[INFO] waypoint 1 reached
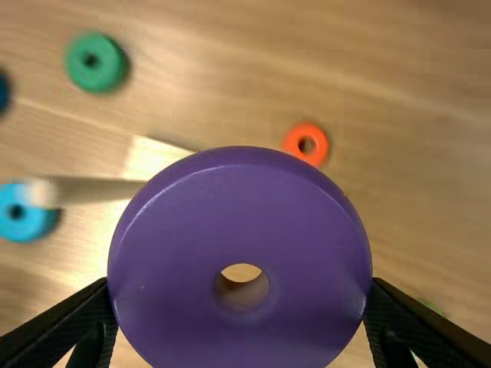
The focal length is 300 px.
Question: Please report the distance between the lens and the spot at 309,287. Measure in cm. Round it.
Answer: 8 cm.

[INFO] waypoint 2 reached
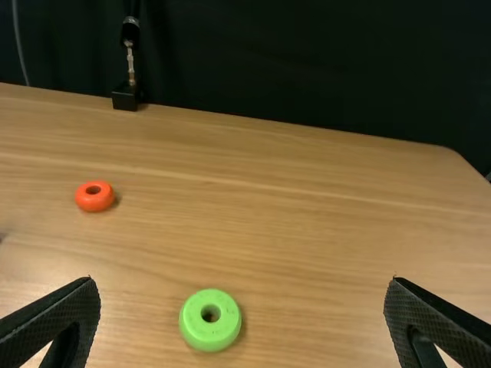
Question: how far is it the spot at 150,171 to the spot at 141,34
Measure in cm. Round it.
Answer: 33 cm.

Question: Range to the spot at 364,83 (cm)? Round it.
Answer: 60 cm.

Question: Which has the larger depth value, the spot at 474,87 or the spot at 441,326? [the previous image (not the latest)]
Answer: The spot at 474,87.

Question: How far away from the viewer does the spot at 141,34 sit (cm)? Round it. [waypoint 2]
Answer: 59 cm.

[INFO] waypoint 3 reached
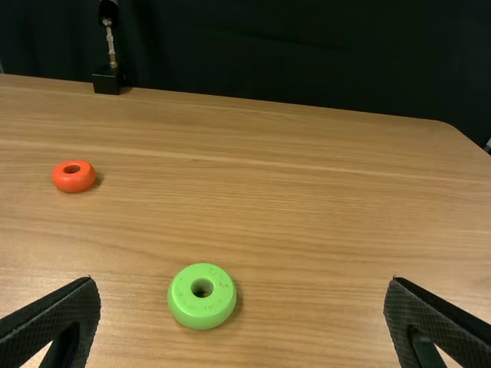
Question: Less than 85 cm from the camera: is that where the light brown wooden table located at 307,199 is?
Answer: Yes.

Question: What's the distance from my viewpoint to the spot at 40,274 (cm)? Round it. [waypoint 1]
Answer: 31 cm.

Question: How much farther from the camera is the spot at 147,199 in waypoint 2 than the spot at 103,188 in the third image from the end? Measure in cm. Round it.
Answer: 8 cm.

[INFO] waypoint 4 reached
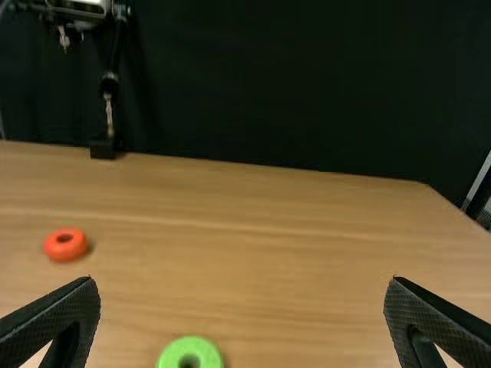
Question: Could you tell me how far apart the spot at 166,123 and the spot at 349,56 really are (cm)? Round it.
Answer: 40 cm.

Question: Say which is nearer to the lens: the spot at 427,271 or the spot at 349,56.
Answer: The spot at 427,271.

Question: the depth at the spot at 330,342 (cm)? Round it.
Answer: 28 cm.

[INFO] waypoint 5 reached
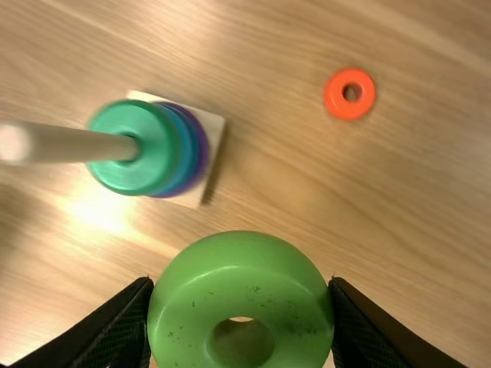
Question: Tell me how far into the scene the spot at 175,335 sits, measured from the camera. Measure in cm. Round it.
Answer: 8 cm.

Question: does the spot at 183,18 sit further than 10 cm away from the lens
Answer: Yes.

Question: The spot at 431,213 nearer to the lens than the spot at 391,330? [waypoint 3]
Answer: No.

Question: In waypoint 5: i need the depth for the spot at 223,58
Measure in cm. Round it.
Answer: 26 cm.

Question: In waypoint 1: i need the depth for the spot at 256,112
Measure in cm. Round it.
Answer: 30 cm.

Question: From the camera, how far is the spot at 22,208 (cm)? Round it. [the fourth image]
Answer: 41 cm.

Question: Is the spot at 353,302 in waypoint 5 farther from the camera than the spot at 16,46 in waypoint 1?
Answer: No.

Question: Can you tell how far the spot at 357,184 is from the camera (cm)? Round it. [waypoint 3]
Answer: 40 cm.

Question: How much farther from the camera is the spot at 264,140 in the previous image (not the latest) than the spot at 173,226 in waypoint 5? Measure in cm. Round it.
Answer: 37 cm.

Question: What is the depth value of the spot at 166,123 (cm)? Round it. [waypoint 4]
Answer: 64 cm.

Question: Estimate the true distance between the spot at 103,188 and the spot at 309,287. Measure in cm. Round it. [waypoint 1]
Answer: 27 cm.

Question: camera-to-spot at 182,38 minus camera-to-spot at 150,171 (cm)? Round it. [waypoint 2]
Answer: 15 cm.

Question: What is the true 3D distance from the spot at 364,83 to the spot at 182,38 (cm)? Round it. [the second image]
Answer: 38 cm.

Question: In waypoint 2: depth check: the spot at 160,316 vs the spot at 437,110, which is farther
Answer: The spot at 437,110.

